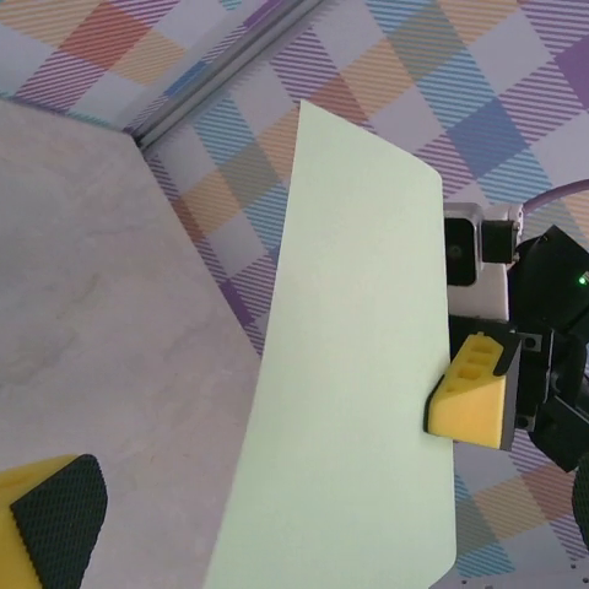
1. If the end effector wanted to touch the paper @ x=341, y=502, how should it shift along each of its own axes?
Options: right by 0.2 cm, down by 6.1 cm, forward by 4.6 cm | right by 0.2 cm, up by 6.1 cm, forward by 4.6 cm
right by 0.2 cm, down by 6.1 cm, forward by 4.6 cm
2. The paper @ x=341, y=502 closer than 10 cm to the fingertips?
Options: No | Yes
Yes
